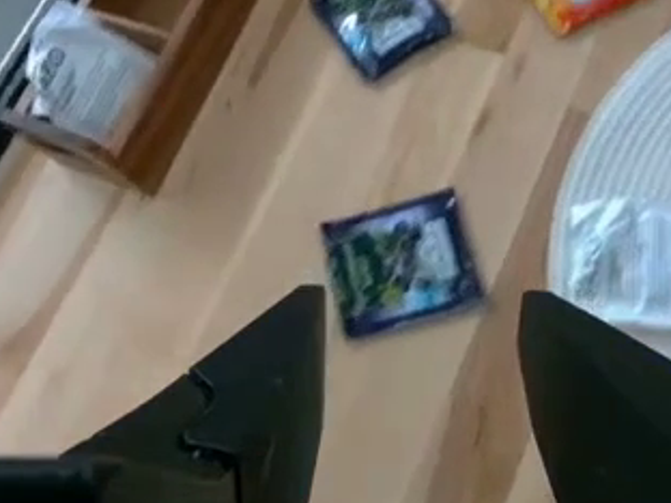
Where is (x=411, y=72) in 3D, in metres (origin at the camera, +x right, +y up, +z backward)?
(0.045, 0.105, -0.401)

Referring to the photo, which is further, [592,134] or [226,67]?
[226,67]

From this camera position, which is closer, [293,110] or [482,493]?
[482,493]

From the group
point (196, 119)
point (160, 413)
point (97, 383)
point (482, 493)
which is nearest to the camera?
point (160, 413)

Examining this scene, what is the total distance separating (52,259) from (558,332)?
38.7 centimetres

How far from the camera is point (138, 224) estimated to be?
41.5 cm

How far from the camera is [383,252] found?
37.0cm

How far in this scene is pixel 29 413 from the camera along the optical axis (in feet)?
1.303

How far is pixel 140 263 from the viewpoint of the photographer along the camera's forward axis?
408 millimetres

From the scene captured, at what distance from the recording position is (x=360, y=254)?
0.373m

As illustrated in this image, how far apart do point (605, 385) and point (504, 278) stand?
286 mm

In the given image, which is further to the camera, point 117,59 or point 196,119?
point 196,119

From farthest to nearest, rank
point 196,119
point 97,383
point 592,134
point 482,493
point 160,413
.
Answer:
point 196,119 > point 97,383 > point 592,134 > point 482,493 > point 160,413

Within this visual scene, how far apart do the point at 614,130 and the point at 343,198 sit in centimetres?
15.1

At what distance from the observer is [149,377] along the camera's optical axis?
38.7cm

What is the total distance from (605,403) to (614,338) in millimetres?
12

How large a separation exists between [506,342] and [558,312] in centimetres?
26.1

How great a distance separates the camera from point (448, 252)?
36.1 centimetres

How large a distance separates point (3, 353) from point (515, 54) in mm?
339

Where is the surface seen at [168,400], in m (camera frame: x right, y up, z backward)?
(-0.016, -0.015, -0.070)

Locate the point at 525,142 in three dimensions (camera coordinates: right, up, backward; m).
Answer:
(0.104, 0.059, -0.372)

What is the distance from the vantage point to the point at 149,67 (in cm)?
40.6

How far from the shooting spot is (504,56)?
39.0cm
